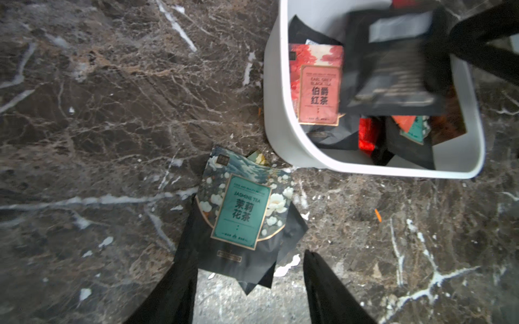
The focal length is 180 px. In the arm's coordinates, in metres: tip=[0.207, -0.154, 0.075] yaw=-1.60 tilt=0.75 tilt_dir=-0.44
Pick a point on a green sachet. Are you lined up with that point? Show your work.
Green sachet: at (242, 210)
Where the gripper would land if it went straight down: (233, 240)
Gap right in the picture ≈ 0.006 m
Gap up in the picture ≈ 0.021 m
Picture right, in the arm's axes = (cos(yaw), sin(yaw)) = (cos(-1.60), sin(-1.60)) = (-0.029, -1.000)
Picture up, in the arm's axes = (-sin(yaw), cos(yaw)) = (1.000, -0.029)
Move = gap right · picture right + gap up · picture up = 0.006 · (-0.029, -1.000) + 0.021 · (1.000, -0.029) = (0.021, -0.007) m
Goal = tip + move = (0.207, -0.154) + (0.021, -0.007) = (0.228, -0.161) m
Distance to move = √(0.021² + (-0.007)²) = 0.022 m
Lined up (within 0.02 m)? 0.022 ≥ 0.02, so no
